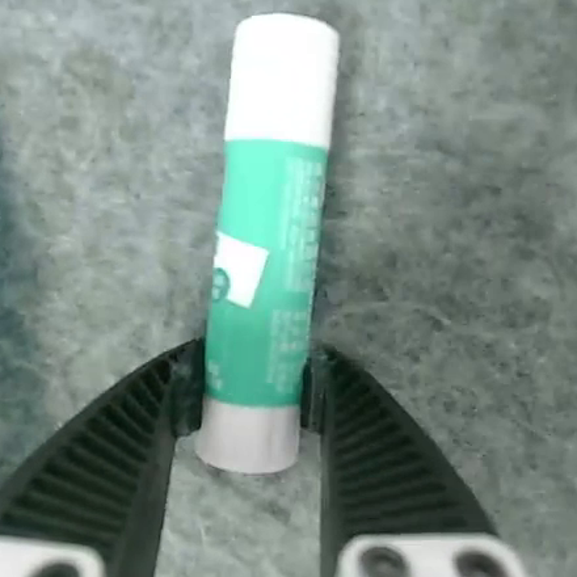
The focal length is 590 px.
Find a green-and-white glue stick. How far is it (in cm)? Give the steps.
Position in the image: (265, 243)
Opposite edges: (246, 472), (289, 15)
Size in the image = sqrt((289 - 246)^2 + (472 - 15)^2) = 459 px
Physical size: about 8.4 cm
Depth = focal length * physical size / size in the image = 590 * 8.4 / 459 = 10.8 cm
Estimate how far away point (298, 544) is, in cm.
12.6
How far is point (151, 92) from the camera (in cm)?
12.8
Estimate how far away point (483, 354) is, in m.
0.12
